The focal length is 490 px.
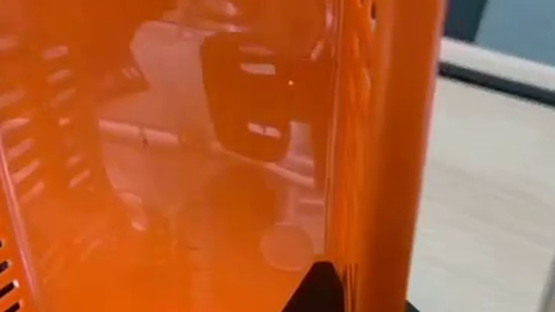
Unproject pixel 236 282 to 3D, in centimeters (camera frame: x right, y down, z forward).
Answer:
(-1.2, 3.7, 14.2)

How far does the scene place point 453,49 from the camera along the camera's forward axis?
1.026 ft

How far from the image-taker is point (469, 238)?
0.830 feet

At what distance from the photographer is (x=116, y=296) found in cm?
14.8

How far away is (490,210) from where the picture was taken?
0.836ft

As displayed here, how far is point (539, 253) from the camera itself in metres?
0.244

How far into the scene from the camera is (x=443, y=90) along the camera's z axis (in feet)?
0.917

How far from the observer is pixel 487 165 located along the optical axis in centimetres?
26.2

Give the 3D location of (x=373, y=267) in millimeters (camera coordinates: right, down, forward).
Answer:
(10, 12, 51)

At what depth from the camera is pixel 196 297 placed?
5.70 inches

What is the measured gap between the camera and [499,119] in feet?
0.878
